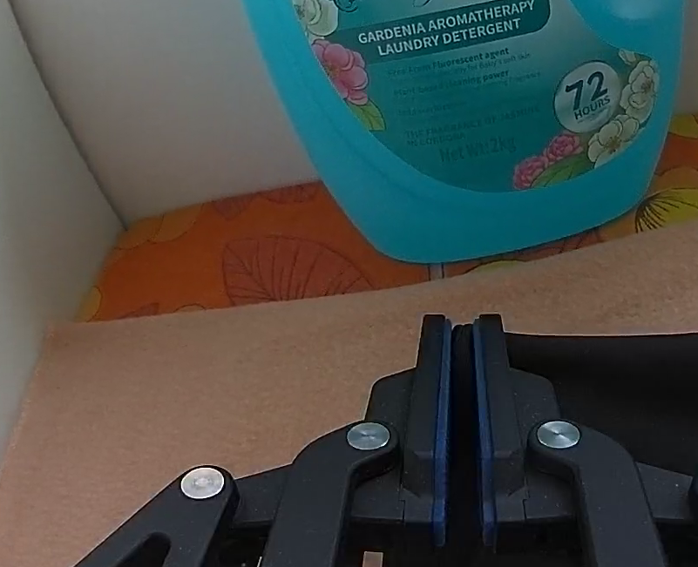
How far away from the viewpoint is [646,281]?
17.4cm

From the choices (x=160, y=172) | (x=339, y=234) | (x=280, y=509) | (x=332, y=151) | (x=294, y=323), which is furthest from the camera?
(x=160, y=172)

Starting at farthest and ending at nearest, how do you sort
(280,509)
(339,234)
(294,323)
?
(339,234), (294,323), (280,509)

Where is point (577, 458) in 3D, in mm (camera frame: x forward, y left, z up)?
(75, -34, -29)

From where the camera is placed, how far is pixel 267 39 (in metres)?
0.17

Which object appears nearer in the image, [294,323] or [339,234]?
[294,323]

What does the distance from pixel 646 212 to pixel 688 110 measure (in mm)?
86

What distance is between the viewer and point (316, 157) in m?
0.20

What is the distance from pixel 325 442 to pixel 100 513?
0.453ft

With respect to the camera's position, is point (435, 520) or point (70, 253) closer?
point (435, 520)

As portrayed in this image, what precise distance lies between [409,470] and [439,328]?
1.81 inches

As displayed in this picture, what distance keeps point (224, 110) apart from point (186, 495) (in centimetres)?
22.2

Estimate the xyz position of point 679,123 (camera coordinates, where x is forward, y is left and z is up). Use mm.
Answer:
(232, -171, 81)

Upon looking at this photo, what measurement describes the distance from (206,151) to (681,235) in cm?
23.7

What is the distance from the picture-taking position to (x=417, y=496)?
0.08m

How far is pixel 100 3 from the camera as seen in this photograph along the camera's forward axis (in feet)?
0.72

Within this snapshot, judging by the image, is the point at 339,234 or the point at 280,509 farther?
the point at 339,234

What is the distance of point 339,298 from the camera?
8.52 inches

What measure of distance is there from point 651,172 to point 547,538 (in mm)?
179

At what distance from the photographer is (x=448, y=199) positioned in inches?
7.54

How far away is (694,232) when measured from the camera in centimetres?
18.1

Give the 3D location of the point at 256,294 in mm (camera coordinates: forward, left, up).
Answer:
(241, 42, -6)

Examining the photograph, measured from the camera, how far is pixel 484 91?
6.25 inches
